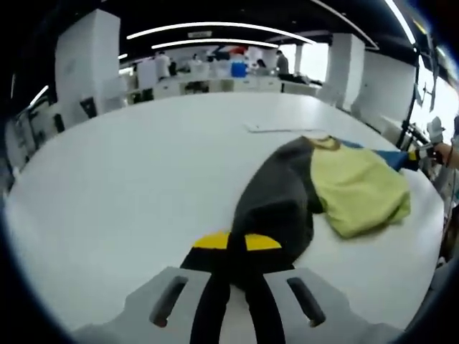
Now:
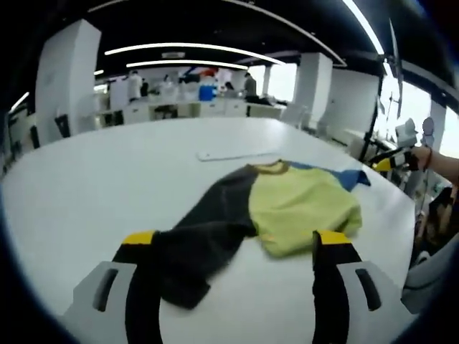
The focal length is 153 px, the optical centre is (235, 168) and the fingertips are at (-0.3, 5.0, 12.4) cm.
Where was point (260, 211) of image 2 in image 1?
[325, 187]
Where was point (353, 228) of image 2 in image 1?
[402, 215]
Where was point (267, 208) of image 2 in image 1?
[330, 184]
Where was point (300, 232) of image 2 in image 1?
[365, 213]
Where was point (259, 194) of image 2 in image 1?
[319, 169]
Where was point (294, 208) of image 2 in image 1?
[355, 187]
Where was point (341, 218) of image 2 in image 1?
[396, 203]
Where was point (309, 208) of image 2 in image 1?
[369, 189]
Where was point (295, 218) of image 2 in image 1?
[359, 197]
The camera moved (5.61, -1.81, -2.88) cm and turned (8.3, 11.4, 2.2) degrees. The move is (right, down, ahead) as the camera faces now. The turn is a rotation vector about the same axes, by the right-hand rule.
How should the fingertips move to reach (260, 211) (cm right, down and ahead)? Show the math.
Same point in image 1: (325, 187)
Lens distortion: too large to triangulate
Depth by eye ~ 25.7 cm
Right of the camera ~ 4.5 cm
Down from the camera ~ 7.6 cm
Offset = (right, down, depth) - fingertips = (4.5, 7.6, 25.7) - (-0.3, 5.0, 12.4) = (4.8, 2.6, 13.3) cm
Between the fingers? no
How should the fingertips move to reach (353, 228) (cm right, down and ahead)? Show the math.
Same point in image 1: (402, 215)
Lens distortion: too large to triangulate
Depth by eye ~ 20.8 cm
Right of the camera ~ 22.7 cm
Down from the camera ~ 11.4 cm
Offset = (right, down, depth) - fingertips = (22.7, 11.4, 20.8) - (-0.3, 5.0, 12.4) = (23.0, 6.4, 8.4) cm
Between the fingers? no
